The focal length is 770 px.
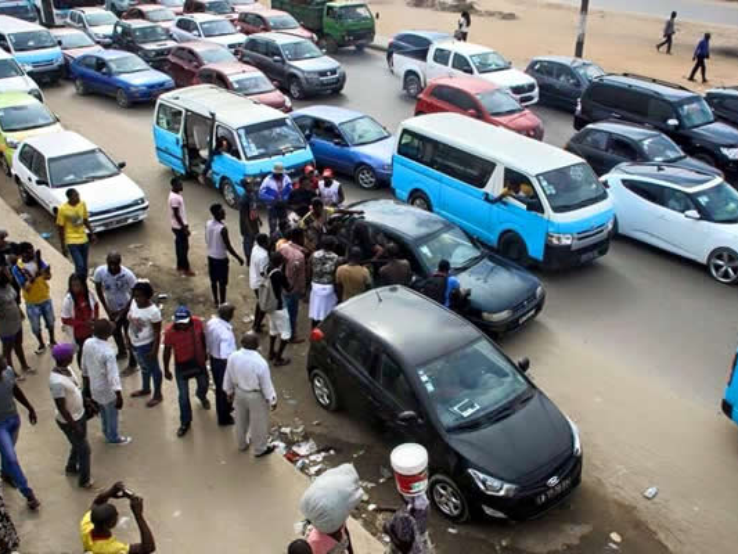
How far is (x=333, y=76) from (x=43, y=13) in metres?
14.9

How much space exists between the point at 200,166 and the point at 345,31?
14.4 m

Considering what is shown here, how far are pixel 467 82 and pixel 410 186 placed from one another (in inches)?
227

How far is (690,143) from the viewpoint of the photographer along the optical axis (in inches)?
651

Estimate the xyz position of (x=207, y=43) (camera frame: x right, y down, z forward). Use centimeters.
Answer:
(-479, -691, 2285)

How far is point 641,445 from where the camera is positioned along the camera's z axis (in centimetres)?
863

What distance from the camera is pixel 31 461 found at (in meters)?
7.96

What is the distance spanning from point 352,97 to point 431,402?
16708 millimetres

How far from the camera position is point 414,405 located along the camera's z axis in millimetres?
7693

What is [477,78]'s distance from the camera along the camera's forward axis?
19.8m

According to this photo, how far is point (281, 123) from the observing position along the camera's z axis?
15203 mm

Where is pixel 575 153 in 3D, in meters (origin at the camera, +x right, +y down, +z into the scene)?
(4.32, -2.59, 15.93)

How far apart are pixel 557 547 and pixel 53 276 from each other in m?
8.52

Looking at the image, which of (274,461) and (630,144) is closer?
(274,461)

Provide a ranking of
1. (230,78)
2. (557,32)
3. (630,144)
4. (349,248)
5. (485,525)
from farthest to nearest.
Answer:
(557,32), (230,78), (630,144), (349,248), (485,525)

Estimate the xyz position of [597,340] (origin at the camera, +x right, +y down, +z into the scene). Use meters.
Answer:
(3.24, 0.89, 10.79)

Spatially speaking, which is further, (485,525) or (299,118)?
(299,118)

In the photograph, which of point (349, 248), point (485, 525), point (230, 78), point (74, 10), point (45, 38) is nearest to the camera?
point (485, 525)

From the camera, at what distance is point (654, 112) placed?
17.1m

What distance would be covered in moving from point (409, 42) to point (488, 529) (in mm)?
20204

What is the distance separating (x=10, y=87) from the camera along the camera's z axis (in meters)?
20.0

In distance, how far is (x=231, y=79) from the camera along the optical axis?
19622 mm

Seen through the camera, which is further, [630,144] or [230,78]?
[230,78]
